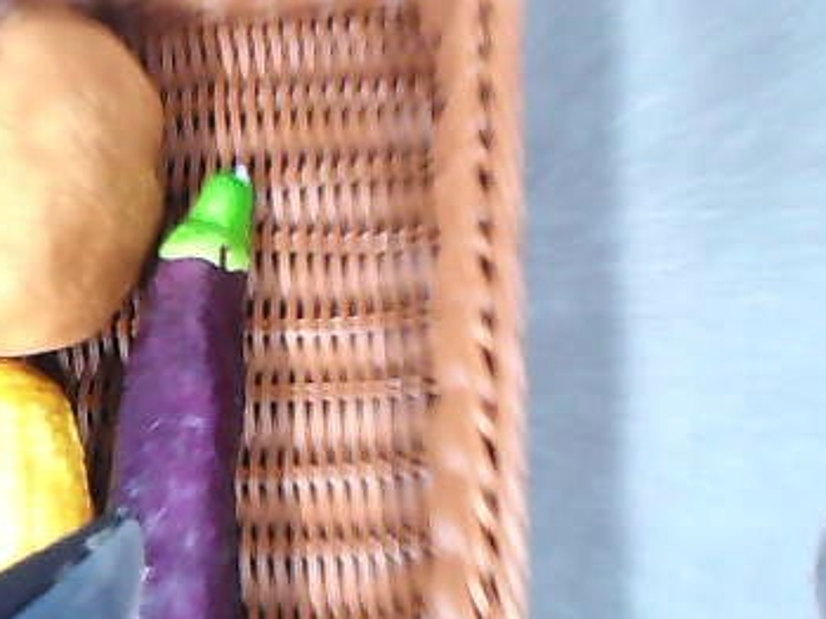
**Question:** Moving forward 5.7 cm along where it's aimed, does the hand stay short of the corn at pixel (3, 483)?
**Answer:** Yep.

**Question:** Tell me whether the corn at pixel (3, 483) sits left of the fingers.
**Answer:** Yep.

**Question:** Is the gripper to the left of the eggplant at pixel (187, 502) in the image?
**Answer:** Nope.

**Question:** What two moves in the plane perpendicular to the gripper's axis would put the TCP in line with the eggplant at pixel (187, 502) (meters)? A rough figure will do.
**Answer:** 0.08 m to the left, 0.06 m down.

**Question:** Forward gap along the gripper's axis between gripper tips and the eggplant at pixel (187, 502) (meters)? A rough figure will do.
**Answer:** ~0.12 m.

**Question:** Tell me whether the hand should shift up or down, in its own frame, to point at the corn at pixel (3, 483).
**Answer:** Down.

